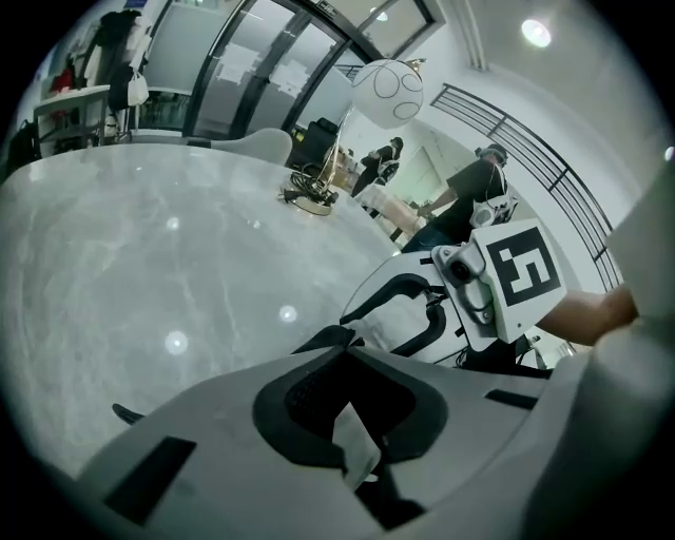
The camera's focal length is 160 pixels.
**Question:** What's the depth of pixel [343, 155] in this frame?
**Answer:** About 2559 millimeters.

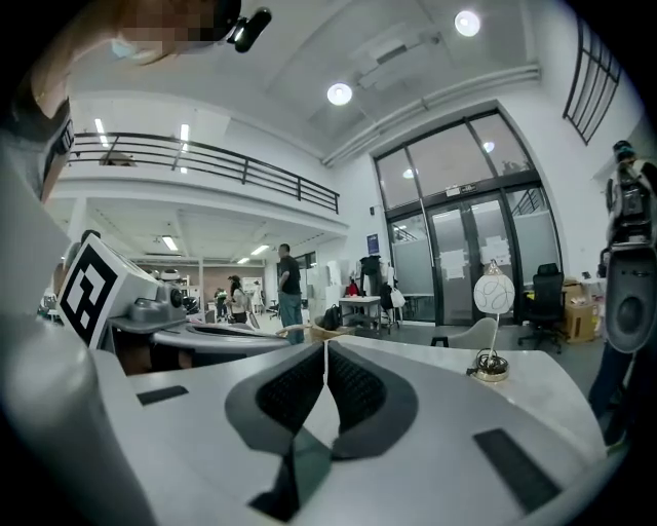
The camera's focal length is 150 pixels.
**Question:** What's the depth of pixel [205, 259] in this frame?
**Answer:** About 5111 millimeters.

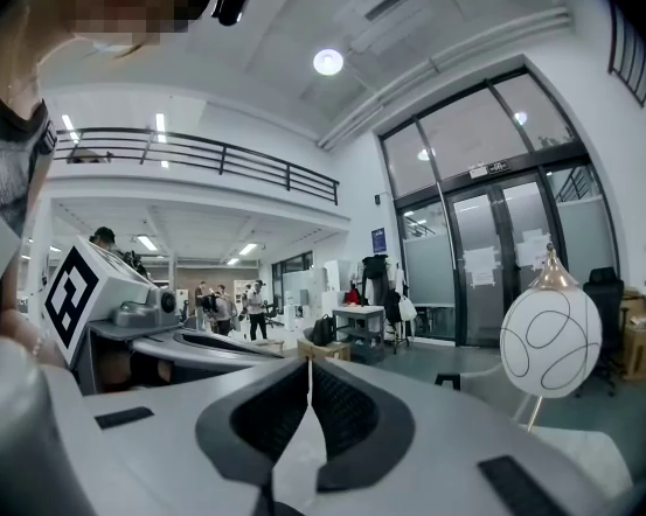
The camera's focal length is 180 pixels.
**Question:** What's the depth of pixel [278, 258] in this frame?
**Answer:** About 5363 millimeters.

